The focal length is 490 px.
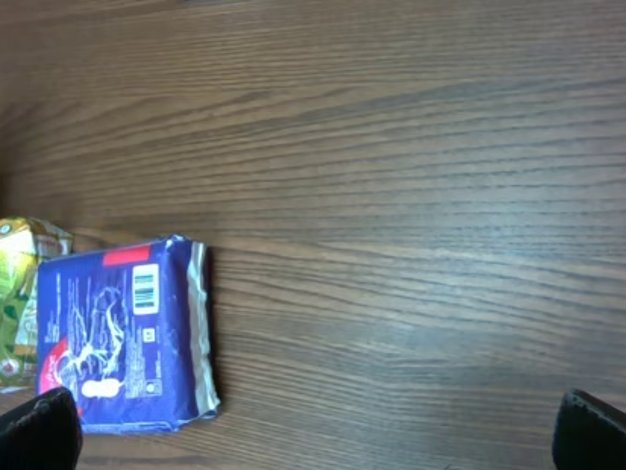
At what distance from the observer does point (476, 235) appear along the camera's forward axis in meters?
0.328

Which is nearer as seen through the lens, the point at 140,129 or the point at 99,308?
the point at 99,308

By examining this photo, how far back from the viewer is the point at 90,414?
329mm

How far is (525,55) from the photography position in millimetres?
338

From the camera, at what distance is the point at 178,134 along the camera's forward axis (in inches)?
16.38

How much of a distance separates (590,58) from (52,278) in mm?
407

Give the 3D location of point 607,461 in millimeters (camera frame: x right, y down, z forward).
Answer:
(47, 36, 78)

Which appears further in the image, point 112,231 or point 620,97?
point 112,231

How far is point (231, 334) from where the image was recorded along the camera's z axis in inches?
14.56

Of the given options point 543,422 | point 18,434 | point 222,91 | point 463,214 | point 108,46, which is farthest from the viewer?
point 108,46

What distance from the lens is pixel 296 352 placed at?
352 mm

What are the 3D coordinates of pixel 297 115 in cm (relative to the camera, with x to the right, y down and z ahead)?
(-1.2, -9.3, 38.4)

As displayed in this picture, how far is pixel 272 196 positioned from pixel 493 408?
0.213m

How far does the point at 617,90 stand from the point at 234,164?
10.81 inches

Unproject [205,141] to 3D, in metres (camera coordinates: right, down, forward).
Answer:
(-0.089, -0.077, 0.406)

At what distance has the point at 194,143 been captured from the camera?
40.9cm

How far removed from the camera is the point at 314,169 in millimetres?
372

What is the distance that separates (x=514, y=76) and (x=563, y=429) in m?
0.300

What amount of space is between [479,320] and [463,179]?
3.76 inches

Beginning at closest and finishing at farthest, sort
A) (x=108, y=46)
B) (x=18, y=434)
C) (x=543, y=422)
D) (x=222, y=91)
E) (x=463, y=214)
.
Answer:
(x=18, y=434) < (x=543, y=422) < (x=463, y=214) < (x=222, y=91) < (x=108, y=46)

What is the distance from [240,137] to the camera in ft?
1.301

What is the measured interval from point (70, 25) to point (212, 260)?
0.291m

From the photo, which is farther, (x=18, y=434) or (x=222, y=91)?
(x=222, y=91)
